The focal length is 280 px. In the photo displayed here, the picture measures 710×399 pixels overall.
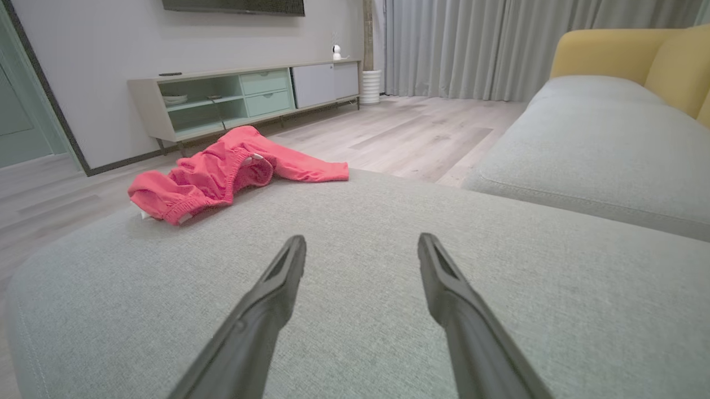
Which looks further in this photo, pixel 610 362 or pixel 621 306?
pixel 621 306

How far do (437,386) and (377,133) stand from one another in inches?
83.95

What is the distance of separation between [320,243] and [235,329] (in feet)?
0.744

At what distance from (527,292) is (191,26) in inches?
99.52

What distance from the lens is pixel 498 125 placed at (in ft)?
7.434

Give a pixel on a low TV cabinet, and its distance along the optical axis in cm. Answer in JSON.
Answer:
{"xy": [244, 97], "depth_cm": 207.3}

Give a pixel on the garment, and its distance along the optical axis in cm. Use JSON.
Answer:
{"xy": [222, 170], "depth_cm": 41.1}

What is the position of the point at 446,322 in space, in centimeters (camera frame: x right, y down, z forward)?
(2.6, 3.5, 7.7)

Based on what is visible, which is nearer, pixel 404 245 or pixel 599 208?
pixel 404 245

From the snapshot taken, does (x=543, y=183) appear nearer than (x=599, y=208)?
No

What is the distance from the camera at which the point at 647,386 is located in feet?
0.463

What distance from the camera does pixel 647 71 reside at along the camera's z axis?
1850mm

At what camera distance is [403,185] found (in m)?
0.437

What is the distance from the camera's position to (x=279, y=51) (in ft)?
8.453

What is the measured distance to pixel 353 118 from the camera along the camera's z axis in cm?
276.0

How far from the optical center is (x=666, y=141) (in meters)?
0.587

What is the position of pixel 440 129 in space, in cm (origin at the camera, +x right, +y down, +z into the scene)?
(67.0, -54.4, 222.1)

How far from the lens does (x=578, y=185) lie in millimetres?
467

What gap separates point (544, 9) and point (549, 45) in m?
0.348
